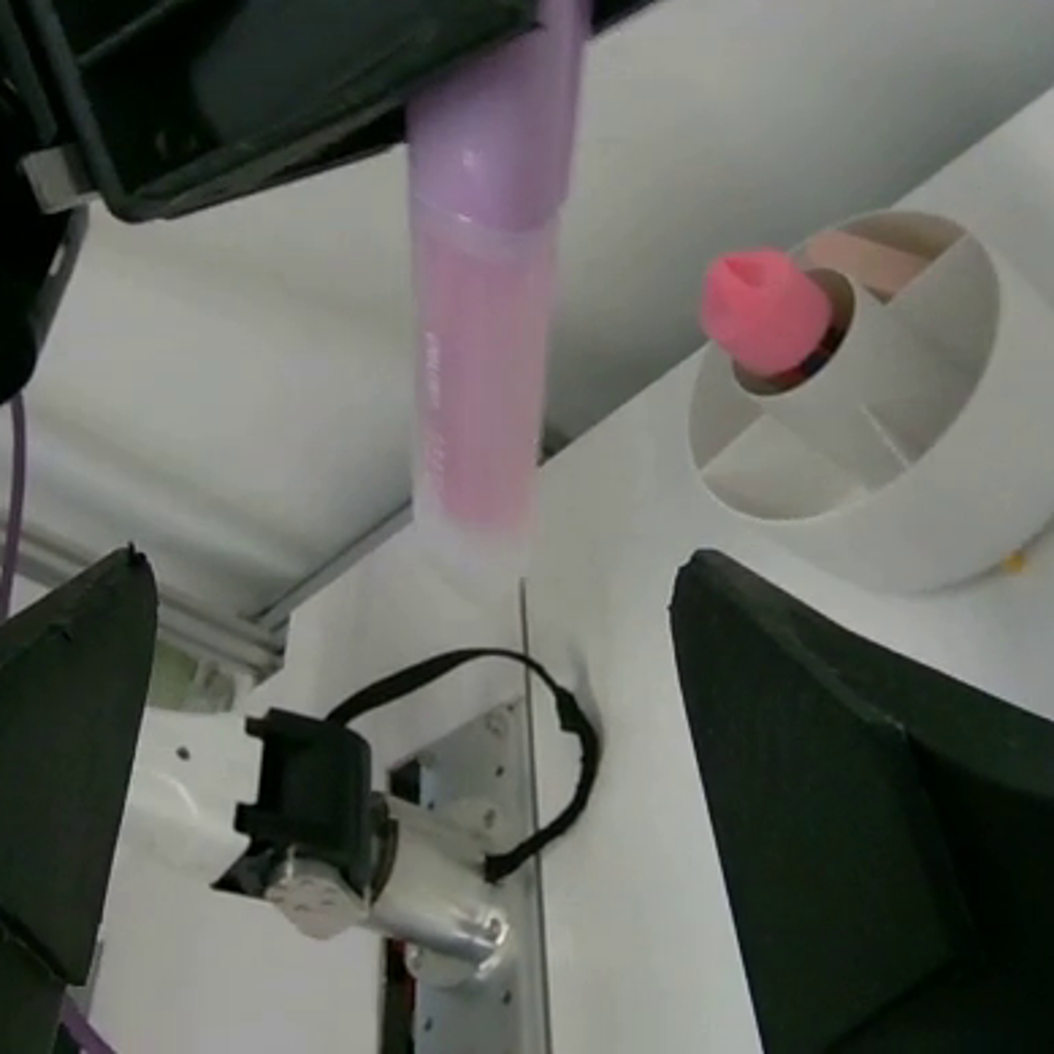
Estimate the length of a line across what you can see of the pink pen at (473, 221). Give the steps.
Actual span ≈ 1.9 cm
Edge pixels: (413, 214), (555, 231)
Span in the image = √((555 − 413)² + (231 − 214)²) = 143 px
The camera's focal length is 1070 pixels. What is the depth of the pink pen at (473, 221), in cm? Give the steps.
Distance from the camera = focal length × actual span / span in the image = 1070 × 1.9 / 143 = 14.2 cm
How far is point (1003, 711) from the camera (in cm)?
8.9
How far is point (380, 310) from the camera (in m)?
0.76
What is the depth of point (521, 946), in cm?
53.2
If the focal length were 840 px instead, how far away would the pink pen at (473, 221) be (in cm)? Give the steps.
Distance from the camera = focal length × actual span / span in the image = 840 × 1.9 / 143 = 11.2 cm
